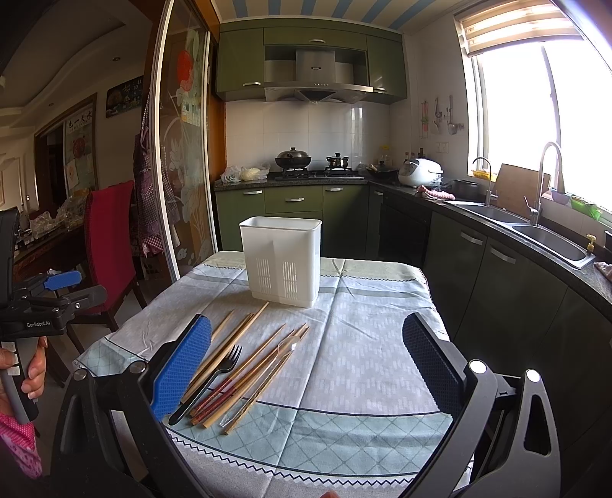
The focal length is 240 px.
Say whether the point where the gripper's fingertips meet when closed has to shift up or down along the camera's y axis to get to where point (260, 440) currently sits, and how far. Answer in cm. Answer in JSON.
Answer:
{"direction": "down", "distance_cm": 17.6}

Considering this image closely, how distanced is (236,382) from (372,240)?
1.809 meters

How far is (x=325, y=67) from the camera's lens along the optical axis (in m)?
1.648

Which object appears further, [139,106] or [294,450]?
[139,106]

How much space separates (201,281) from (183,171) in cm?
94.2

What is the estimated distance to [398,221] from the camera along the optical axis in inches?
56.24

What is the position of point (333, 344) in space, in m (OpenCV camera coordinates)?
(0.047, 0.143, 0.351)

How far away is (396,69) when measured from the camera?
160.8cm

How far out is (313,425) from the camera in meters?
0.221

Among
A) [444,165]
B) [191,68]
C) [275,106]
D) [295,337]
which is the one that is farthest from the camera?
[275,106]

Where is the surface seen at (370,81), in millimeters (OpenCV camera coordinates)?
(598, -1553, 1660)

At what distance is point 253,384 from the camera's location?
0.279 m

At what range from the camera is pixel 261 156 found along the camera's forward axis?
2.192 m

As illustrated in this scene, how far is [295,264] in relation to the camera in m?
0.410

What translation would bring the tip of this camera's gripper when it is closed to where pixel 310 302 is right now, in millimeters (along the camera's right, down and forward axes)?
(10, 55, 309)

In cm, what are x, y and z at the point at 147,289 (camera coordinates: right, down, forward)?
(-142.9, 33.1, 180.0)

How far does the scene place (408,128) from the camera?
6.201ft

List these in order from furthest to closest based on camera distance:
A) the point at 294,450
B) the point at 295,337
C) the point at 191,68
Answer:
the point at 191,68 → the point at 295,337 → the point at 294,450

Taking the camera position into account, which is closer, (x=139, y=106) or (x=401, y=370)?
(x=401, y=370)

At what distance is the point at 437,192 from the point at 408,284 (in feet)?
2.904

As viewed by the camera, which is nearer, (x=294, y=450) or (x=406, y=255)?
(x=294, y=450)

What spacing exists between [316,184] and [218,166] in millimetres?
903

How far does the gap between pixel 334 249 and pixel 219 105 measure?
176.7cm

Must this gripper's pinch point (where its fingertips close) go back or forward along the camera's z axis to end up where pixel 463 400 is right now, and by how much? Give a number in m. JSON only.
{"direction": "back", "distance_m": 0.075}

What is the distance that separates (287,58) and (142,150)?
1724 millimetres

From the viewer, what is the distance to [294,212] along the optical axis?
190.8cm

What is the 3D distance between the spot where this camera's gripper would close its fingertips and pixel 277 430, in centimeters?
19.3
